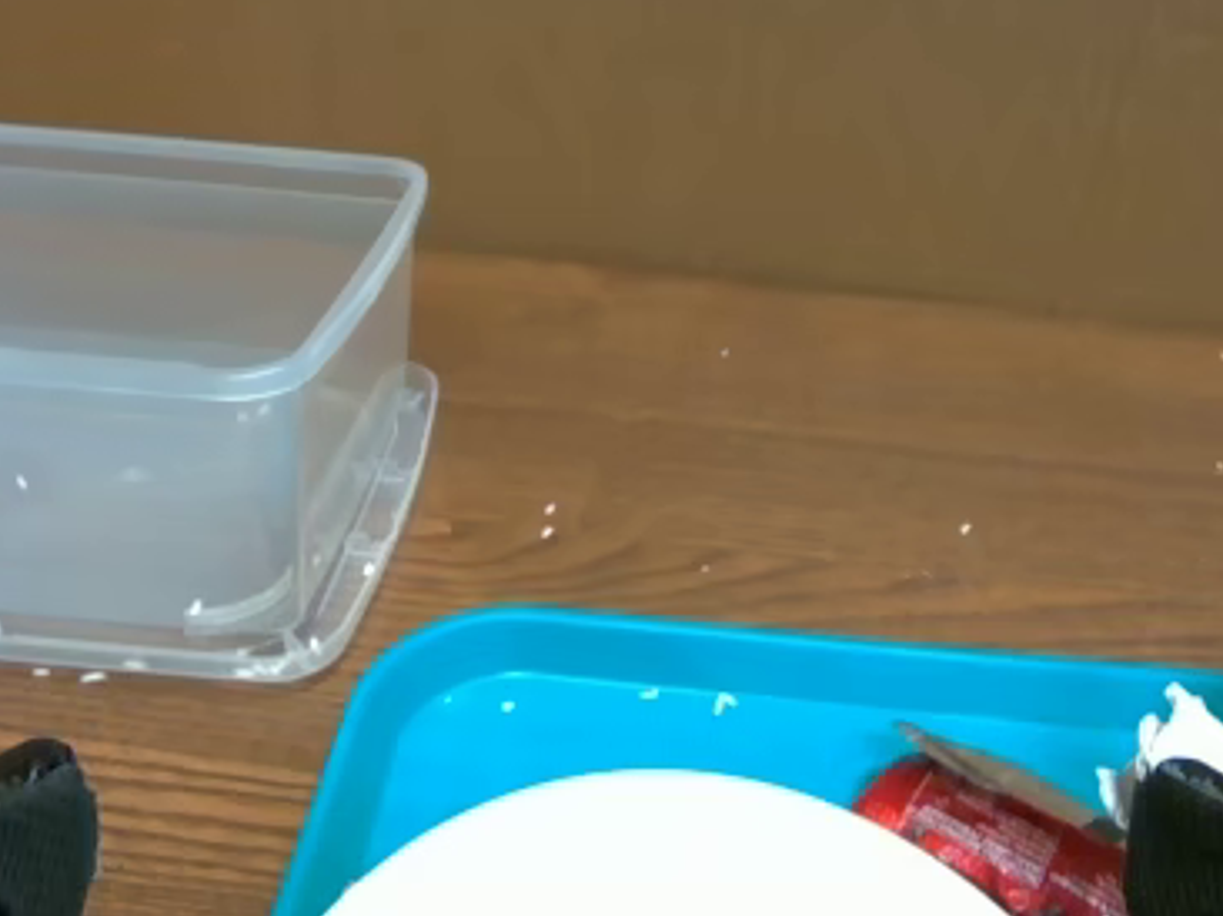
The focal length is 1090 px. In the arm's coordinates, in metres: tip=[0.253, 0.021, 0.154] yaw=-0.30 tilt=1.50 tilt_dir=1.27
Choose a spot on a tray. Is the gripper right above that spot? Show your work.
Tray: at (526, 697)
Going straight down, the gripper lands: below the image
Gap right in the image ≈ -0.013 m
Gap up in the image ≈ 0.177 m
Image right, in the arm's axes = (cos(yaw), sin(yaw)) = (cos(-0.30), sin(-0.30)) = (0.955, -0.296)
Image up, in the arm's axes = (-sin(yaw), cos(yaw)) = (0.296, 0.955)
Move = gap right · image right + gap up · image up = -0.013 · (0.955, -0.296) + 0.177 · (0.296, 0.955) = (0.040, 0.173) m
New position = tip + move = (0.253, 0.021) + (0.040, 0.173) = (0.293, 0.194) m
Length of the move = √(0.040² + 0.173²) = 0.178 m
Lined up (within 0.02 m)? 0.178 ≥ 0.02, so no
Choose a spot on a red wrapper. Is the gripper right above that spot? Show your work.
Red wrapper: at (1047, 867)
Going straight down, the gripper lands: below the image
Gap right in the image ≈ 0.122 m
Gap up in the image ≈ 0.113 m
Image right, in the arm's axes = (cos(yaw), sin(yaw)) = (cos(-0.30), sin(-0.30)) = (0.955, -0.296)
Image up, in the arm's axes = (-sin(yaw), cos(yaw)) = (0.296, 0.955)
Move = gap right · image right + gap up · image up = 0.122 · (0.955, -0.296) + 0.113 · (0.296, 0.955) = (0.150, 0.072) m
New position = tip + move = (0.253, 0.021) + (0.150, 0.072) = (0.403, 0.093) m
Length of the move = √(0.150² + 0.072²) = 0.166 m
Lined up (within 0.02 m)? 0.166 ≥ 0.02, so no
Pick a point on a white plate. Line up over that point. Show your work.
White plate: at (703, 884)
Going straight down, the gripper lands: below the image
Gap right in the image ≈ 0.035 m
Gap up in the image ≈ 0.105 m
Image right, in the arm's axes = (cos(yaw), sin(yaw)) = (cos(-0.30), sin(-0.30)) = (0.955, -0.296)
Image up, in the arm's axes = (-sin(yaw), cos(yaw)) = (0.296, 0.955)
Move = gap right · image right + gap up · image up = 0.035 · (0.955, -0.296) + 0.105 · (0.296, 0.955) = (0.065, 0.090) m
New position = tip + move = (0.253, 0.021) + (0.065, 0.090) = (0.318, 0.111) m
Length of the move = √(0.065² + 0.090²) = 0.111 m
Already lined up (within 0.02 m)? 0.111 ≥ 0.02, so no
